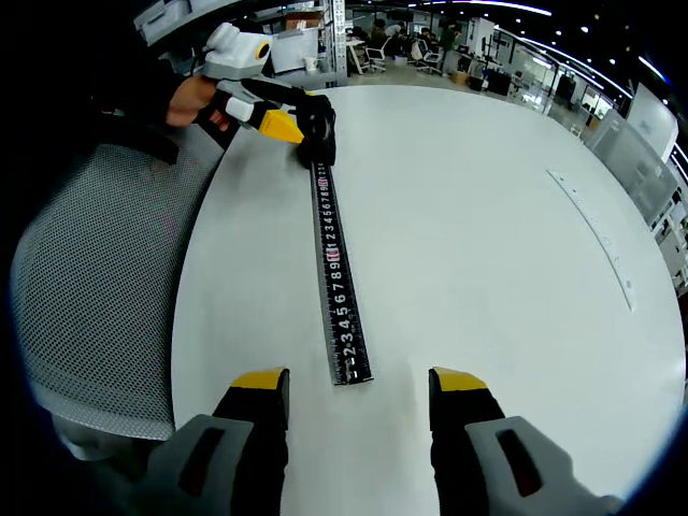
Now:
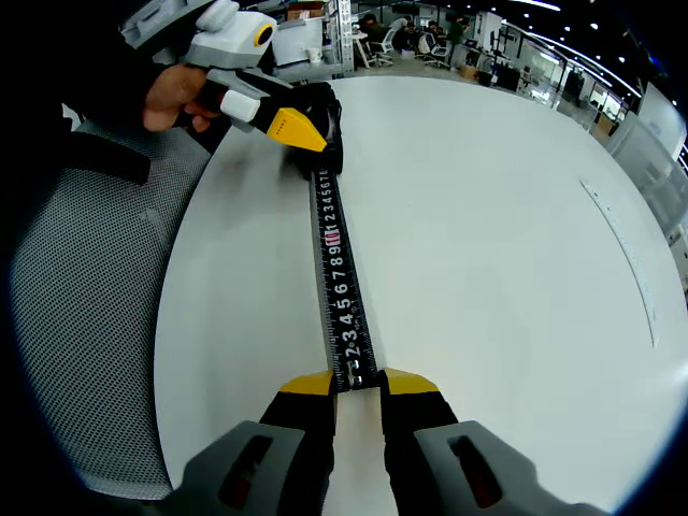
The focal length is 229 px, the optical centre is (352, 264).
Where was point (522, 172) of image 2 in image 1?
[490, 164]
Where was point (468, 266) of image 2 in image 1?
[432, 228]
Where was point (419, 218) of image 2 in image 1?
[395, 196]
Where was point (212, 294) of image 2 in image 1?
[232, 249]
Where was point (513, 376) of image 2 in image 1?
[474, 311]
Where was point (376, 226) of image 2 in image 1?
[362, 200]
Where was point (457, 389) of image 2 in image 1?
[424, 315]
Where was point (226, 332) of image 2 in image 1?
[243, 275]
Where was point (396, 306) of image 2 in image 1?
[375, 253]
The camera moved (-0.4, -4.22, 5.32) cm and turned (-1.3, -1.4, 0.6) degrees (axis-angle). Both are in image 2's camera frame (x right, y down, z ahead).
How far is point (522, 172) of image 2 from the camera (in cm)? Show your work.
Same point in image 1: (490, 164)
Lens distortion: too large to triangulate
Depth ~ 21.6 cm
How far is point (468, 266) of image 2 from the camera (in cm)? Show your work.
Same point in image 1: (432, 228)
Lens distortion: too large to triangulate
Depth ~ 15.7 cm
